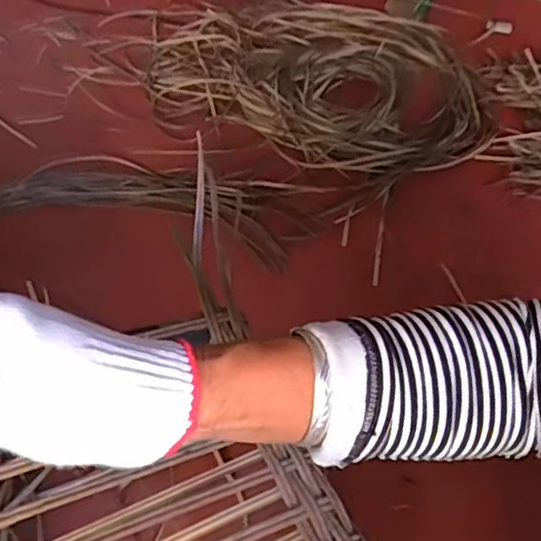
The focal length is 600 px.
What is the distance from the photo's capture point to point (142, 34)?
157.7 cm

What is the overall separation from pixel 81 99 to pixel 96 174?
0.218 meters

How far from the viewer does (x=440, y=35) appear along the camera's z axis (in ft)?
5.323

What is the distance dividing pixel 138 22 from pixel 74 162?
616 millimetres

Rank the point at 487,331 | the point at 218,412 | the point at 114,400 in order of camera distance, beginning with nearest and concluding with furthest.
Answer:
the point at 114,400 → the point at 218,412 → the point at 487,331

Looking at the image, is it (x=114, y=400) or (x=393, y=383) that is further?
(x=393, y=383)

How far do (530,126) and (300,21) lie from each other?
25.75 inches

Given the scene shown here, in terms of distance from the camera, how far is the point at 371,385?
29.9cm

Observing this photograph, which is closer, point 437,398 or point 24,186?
point 437,398

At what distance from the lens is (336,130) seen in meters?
1.293

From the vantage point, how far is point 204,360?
26.6 centimetres

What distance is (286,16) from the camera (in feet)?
5.291

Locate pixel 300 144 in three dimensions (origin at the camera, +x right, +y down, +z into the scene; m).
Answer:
(0.062, -0.263, 1.262)

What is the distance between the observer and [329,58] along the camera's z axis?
1.409 meters

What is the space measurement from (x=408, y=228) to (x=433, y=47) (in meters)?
0.670

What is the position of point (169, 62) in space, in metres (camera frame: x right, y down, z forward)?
(-0.240, -0.492, 1.427)

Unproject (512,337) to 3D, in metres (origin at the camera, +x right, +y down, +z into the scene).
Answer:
(0.135, 0.038, 0.339)

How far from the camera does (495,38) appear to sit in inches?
66.59

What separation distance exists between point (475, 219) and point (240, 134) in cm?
51.5

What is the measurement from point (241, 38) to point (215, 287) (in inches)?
47.95

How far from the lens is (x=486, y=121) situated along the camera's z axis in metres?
1.376

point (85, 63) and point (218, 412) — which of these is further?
point (85, 63)

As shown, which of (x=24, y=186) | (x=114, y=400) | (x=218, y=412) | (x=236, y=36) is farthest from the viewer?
(x=236, y=36)
